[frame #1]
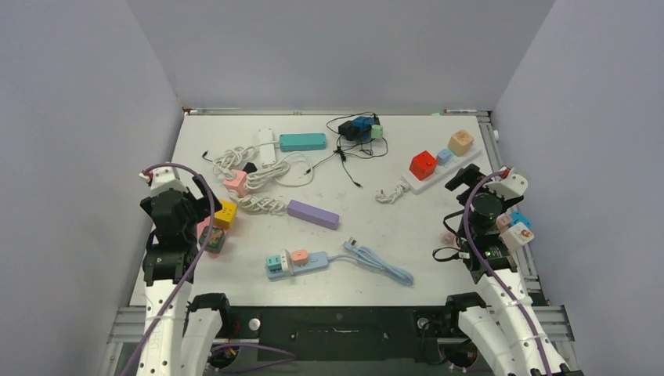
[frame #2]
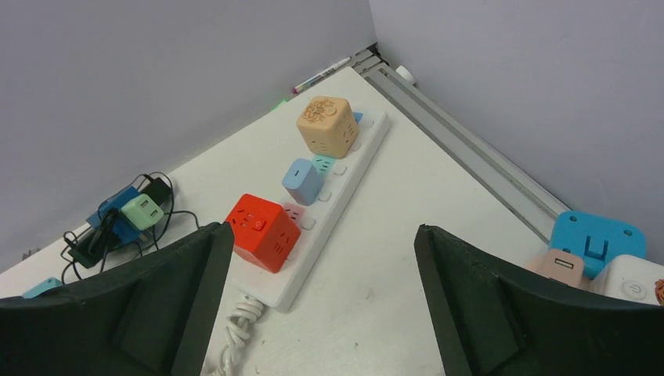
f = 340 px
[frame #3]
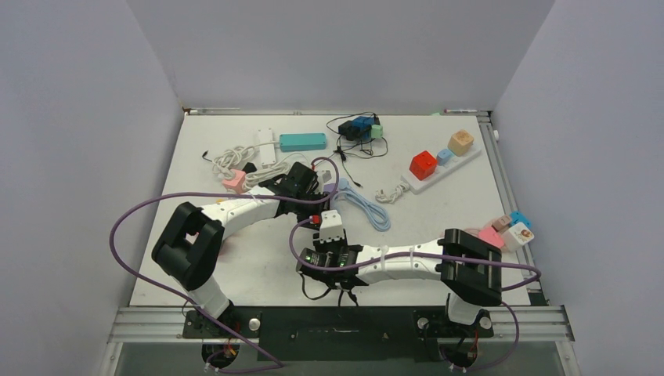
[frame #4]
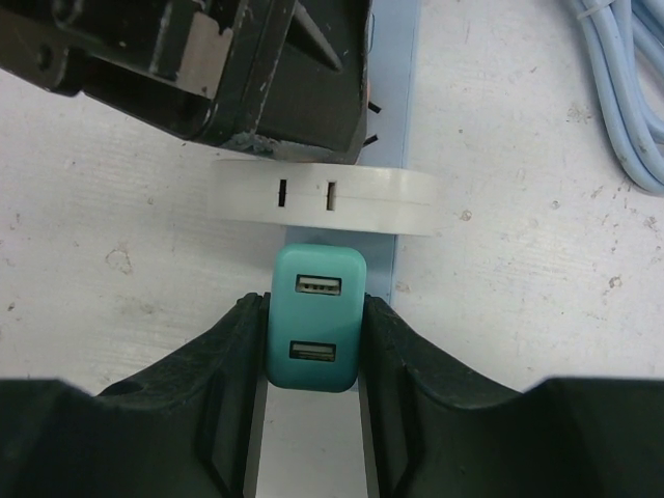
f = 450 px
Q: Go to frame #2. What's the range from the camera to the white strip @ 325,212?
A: 16.4 inches
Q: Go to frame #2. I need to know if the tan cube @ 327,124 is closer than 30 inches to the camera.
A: yes
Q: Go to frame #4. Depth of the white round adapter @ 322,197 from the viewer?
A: 5.0 inches
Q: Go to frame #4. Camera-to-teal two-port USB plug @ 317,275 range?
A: 4.9 inches
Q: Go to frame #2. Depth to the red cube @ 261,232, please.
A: 14.0 inches
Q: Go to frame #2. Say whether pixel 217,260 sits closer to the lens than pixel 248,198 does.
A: yes
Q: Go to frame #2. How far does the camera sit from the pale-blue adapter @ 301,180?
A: 15.9 inches
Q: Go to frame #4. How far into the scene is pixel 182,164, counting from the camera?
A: 7.7 inches
